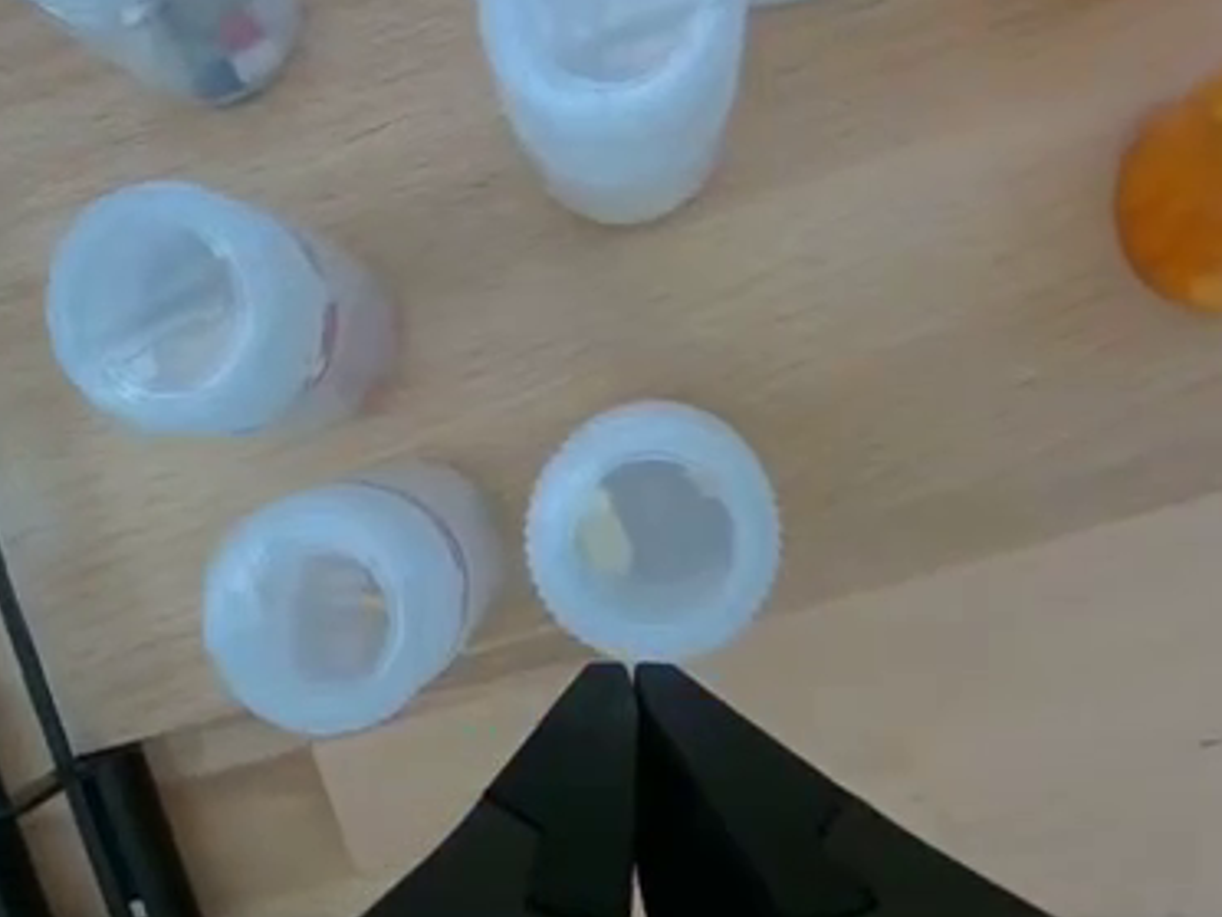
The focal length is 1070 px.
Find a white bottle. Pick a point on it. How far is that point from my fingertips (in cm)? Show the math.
Where the fingertips would meet: at (623, 726), depth ≈ 11.0 cm
White bottle: at (615, 14), depth ≈ 12.7 cm
Forward = object depth - fingertip depth = 12.7 - 11.0 = 1.7 cm
Right of the fingertips ≈ 0.1 cm
Down from the fingertips ≈ -8.2 cm
Straight-line distance = sqrt(forward^2 + right^2 + down^2) = sqrt(1.7^2 + 0.1^2 + (-8.2)^2) = 8.4 cm
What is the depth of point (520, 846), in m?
0.068
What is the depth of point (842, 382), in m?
0.182
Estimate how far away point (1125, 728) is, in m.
0.328
